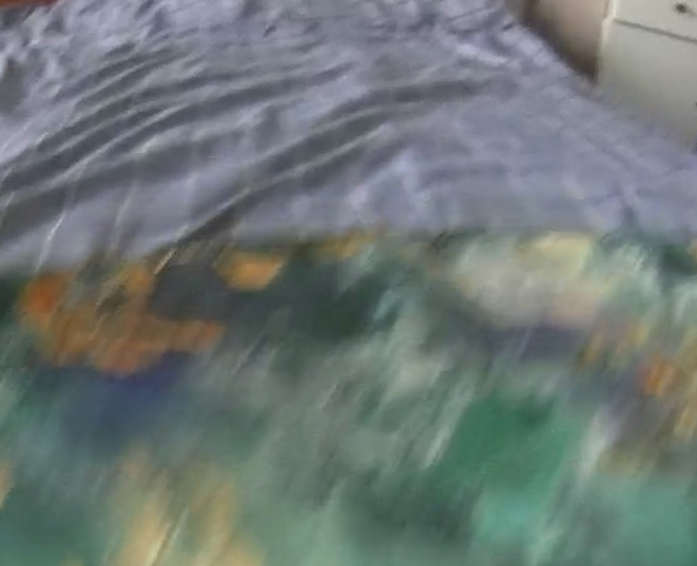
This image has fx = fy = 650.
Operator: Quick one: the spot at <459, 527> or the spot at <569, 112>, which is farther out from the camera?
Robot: the spot at <569, 112>
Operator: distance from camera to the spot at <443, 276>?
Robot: about 0.292 m
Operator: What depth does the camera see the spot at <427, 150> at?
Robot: about 0.602 m
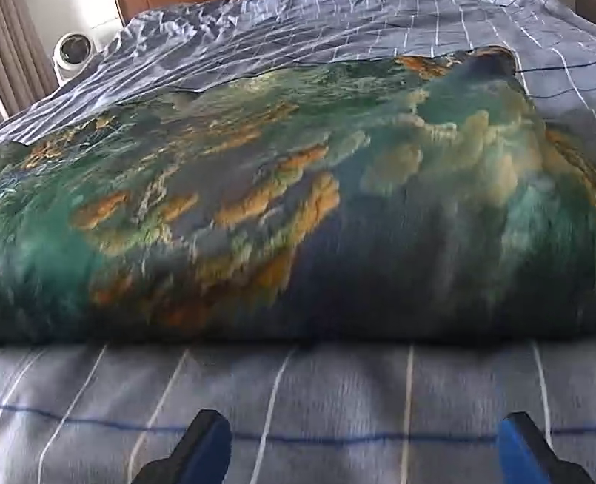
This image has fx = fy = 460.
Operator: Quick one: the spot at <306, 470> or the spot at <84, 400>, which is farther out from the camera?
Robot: the spot at <84, 400>
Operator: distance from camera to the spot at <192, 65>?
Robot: about 0.894 m
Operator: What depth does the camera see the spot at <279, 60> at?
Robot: about 0.694 m
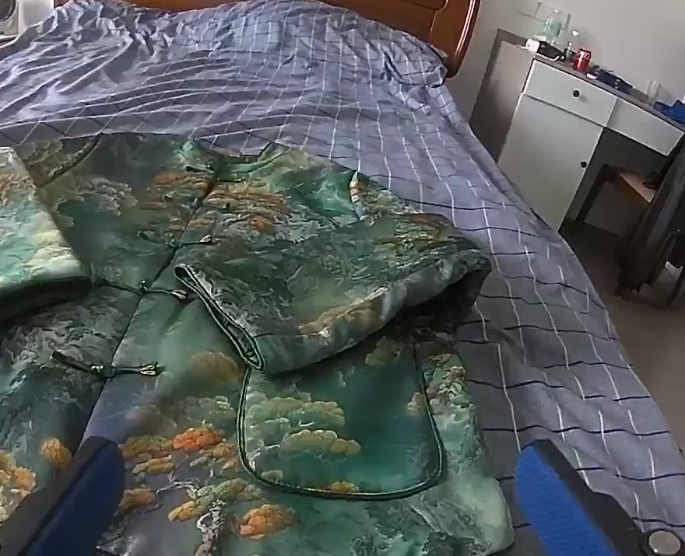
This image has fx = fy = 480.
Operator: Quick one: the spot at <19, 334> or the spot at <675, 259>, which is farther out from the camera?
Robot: the spot at <675, 259>
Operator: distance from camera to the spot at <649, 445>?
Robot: about 0.362 m
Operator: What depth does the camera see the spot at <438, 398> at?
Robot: about 0.340 m
